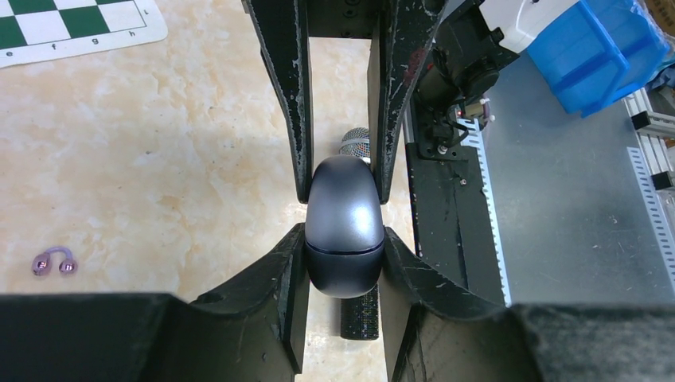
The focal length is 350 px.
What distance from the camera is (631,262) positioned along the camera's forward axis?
1.770ft

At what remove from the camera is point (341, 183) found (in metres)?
0.12

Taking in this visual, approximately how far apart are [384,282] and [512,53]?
14.45 inches

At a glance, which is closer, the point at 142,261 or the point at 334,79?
the point at 142,261

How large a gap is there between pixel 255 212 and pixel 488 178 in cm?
33.1

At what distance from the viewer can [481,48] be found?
0.36 meters

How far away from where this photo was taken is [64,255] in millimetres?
300

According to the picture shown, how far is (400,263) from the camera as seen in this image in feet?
0.33

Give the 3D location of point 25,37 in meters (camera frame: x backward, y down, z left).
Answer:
(-0.344, -0.155, 0.320)

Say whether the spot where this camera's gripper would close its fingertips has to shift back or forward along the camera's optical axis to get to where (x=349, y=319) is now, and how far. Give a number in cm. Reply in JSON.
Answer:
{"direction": "forward", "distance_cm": 19.2}

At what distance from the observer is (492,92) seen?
0.56 metres

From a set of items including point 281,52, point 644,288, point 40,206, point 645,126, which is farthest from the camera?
point 645,126

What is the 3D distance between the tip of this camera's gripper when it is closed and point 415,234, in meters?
0.30

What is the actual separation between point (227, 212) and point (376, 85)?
0.28 meters

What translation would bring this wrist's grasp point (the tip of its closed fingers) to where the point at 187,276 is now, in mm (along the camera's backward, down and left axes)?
(-179, 63, 149)

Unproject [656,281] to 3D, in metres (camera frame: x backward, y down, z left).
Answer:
(-0.545, 0.145, -0.502)

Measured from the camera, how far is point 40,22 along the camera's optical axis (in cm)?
35.4

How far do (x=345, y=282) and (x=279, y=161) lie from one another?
0.30 meters

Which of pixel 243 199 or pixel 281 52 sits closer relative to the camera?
pixel 281 52

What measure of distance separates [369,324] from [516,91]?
1.537 feet

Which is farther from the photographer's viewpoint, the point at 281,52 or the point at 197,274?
the point at 197,274

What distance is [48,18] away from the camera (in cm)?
35.8

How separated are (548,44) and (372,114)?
0.60 m

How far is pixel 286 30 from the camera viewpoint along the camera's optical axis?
0.346 ft

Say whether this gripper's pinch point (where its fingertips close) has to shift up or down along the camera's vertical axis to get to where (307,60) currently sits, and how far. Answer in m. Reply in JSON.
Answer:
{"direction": "up", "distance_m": 0.063}

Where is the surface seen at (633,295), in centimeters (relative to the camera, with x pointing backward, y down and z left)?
(-51.8, 15.9, -44.2)

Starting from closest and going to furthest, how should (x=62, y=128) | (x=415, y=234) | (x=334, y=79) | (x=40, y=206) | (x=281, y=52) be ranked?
(x=281, y=52) < (x=40, y=206) < (x=62, y=128) < (x=415, y=234) < (x=334, y=79)
